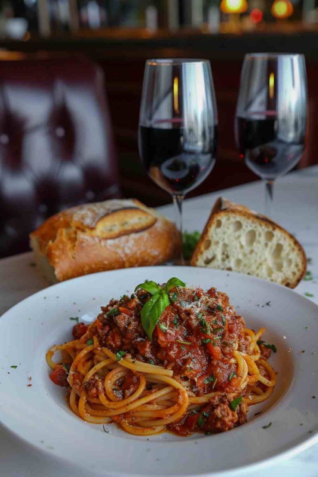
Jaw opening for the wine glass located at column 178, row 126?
Maybe 7.1 centimeters.

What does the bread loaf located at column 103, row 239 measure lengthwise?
My estimate is 14.6 centimeters.

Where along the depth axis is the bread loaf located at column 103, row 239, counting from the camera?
Roughly 80.4 centimeters from the viewpoint.

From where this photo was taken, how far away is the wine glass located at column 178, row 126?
The camera is 73.9 centimeters from the wine glass located at column 178, row 126.

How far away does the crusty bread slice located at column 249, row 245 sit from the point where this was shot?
Close to 79.9 centimeters.

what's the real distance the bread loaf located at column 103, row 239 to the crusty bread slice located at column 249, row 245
Best guess: 14.4 centimeters.

